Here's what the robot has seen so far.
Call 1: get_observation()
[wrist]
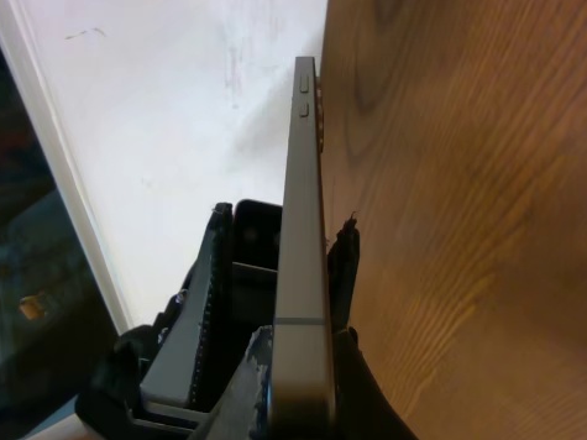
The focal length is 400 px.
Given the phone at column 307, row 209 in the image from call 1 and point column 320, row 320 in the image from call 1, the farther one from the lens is the phone at column 307, row 209 in the image from call 1.
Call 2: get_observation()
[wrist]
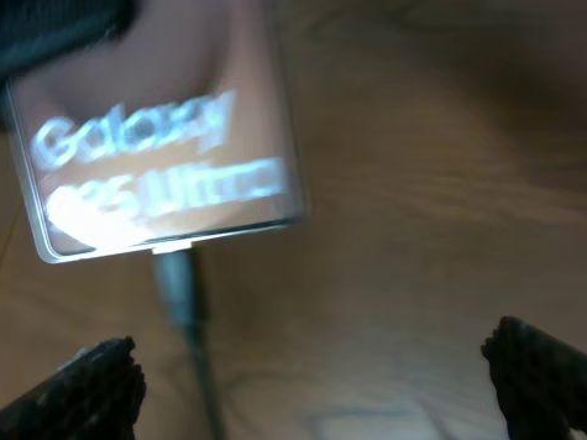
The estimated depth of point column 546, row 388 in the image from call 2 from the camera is 65 millimetres.
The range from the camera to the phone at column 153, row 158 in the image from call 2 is 108 millimetres.
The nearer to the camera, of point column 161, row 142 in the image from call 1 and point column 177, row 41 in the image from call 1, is point column 177, row 41 in the image from call 1.
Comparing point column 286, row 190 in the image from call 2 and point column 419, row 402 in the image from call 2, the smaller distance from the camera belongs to point column 286, row 190 in the image from call 2.
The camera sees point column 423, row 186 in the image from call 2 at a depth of 405 millimetres.
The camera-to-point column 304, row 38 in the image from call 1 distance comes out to 519 millimetres.
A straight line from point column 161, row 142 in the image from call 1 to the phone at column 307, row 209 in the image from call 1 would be 456 millimetres long.
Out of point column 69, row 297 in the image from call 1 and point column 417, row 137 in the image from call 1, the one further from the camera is point column 69, row 297 in the image from call 1.
